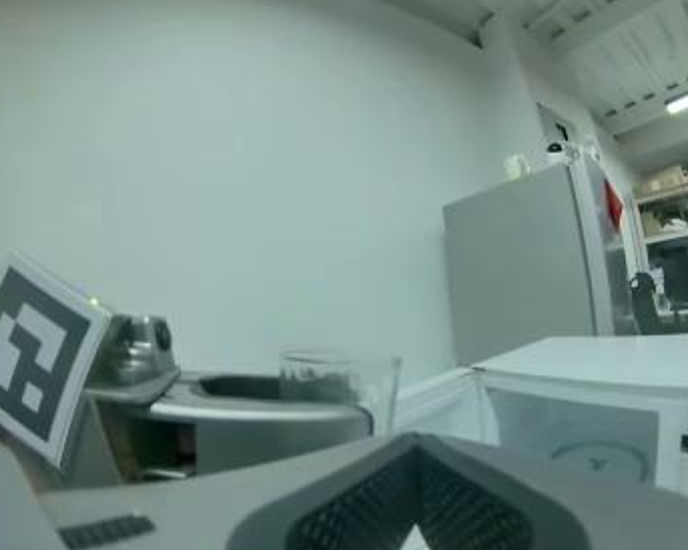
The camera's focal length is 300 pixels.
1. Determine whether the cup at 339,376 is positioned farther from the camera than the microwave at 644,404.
no
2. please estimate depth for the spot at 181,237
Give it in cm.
Roughly 84.5cm.
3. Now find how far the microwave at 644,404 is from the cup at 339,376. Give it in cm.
approx 33.2cm
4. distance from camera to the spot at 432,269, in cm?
111.9cm, roughly.
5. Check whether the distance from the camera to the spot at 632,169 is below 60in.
no
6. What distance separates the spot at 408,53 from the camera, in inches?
Its depth is about 49.9in.
